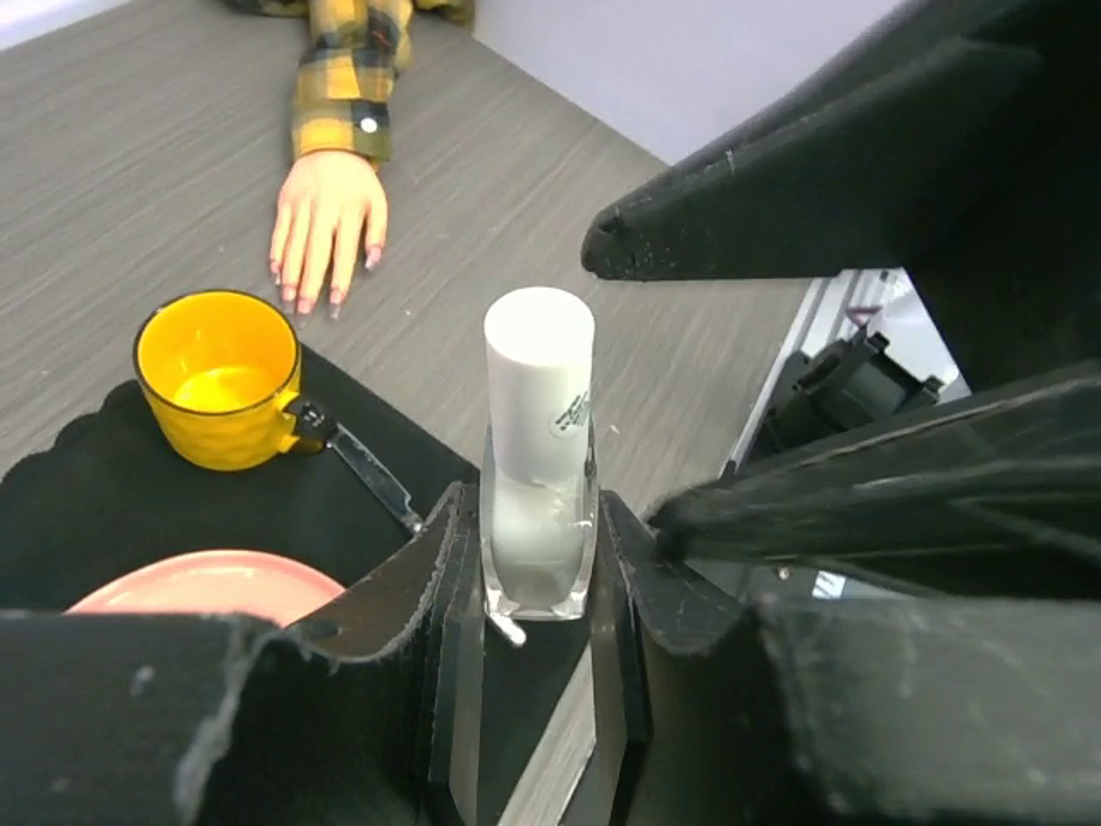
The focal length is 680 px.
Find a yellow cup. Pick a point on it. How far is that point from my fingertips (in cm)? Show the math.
Where the fingertips would meet: pixel (536, 499), depth ~ 14.9 cm
Yellow cup: pixel (215, 353), depth ~ 44.4 cm
Forward = object depth - fingertip depth = 44.4 - 14.9 = 29.5 cm
Right of the fingertips ~ -21.9 cm
Down from the fingertips ~ -6.0 cm
Distance = sqrt(forward**2 + right**2 + down**2) = sqrt(29.5**2 + (-21.9)**2 + (-6.0)**2) = 37.2 cm
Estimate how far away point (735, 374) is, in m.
0.628
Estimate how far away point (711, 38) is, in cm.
68.6
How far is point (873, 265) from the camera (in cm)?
12.6
